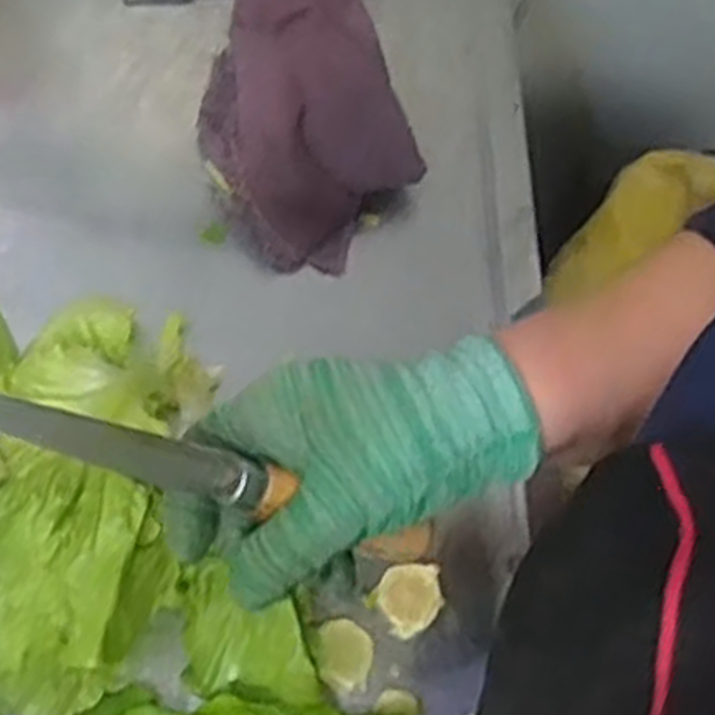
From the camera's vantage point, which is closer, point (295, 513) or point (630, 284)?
point (295, 513)

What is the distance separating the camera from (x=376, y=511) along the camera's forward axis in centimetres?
35.5

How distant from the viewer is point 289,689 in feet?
1.470

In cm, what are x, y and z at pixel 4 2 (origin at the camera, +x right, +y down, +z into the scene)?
(-22.4, -22.5, 65.1)

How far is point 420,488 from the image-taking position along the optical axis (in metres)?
0.358

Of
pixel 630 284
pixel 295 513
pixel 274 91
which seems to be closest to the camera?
pixel 295 513

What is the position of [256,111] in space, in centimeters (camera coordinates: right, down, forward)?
(-5.0, -12.2, 52.2)

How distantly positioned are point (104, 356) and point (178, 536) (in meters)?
0.149

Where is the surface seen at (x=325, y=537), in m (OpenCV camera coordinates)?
(-0.011, 0.058, 0.354)

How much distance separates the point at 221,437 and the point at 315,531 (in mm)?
46

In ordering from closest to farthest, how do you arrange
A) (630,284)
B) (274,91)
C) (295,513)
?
(295,513), (630,284), (274,91)

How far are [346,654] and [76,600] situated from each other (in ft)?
0.417

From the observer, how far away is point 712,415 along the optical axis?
0.291m

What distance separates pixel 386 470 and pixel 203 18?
0.367 m

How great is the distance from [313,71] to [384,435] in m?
0.265

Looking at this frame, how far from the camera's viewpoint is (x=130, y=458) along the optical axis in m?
0.335

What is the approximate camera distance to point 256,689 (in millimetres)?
453

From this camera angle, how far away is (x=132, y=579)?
0.405m

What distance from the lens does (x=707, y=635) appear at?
27.0cm

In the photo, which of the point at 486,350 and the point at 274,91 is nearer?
the point at 486,350

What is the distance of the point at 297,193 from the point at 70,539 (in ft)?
0.690

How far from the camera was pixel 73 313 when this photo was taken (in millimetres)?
499
